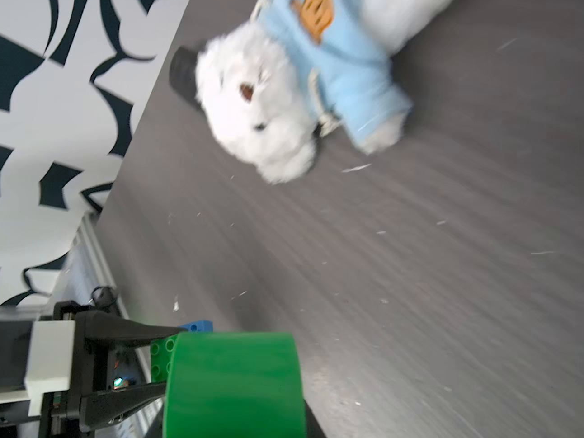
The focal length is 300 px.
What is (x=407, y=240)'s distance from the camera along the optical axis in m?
0.262

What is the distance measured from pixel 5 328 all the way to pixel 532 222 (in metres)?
0.322

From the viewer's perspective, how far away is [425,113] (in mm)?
271

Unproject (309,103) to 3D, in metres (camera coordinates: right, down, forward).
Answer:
(0.012, -0.088, 0.262)

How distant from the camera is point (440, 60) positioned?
0.893 ft

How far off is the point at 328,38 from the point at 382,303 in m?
0.194

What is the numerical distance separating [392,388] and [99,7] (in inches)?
24.82

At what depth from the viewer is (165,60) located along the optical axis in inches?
21.42

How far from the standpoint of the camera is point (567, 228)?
21.4 cm

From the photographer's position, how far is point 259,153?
296mm

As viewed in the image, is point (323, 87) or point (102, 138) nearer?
point (323, 87)

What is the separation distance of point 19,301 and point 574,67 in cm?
100.1

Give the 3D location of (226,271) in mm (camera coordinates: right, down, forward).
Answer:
(-85, 62, 371)

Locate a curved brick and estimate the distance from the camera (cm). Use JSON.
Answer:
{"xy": [236, 387], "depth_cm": 6.8}

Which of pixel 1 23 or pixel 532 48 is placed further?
pixel 1 23

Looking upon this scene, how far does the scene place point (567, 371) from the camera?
202 millimetres

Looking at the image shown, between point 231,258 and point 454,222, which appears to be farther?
point 231,258

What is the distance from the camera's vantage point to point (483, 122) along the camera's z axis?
248 mm
